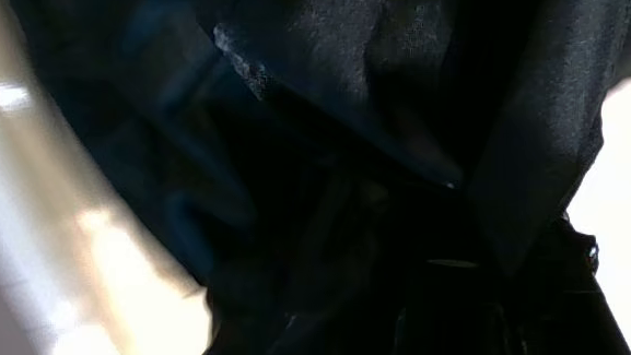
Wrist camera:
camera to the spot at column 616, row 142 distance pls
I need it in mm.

Somewhere near 295 mm.

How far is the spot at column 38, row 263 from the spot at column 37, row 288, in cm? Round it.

I'd say 1 cm.

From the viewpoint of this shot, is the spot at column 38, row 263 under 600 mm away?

yes

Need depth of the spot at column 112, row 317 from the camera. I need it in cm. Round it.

Maybe 30 cm.

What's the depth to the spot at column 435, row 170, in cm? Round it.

Its depth is about 12 cm.

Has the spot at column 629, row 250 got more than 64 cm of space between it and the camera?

no

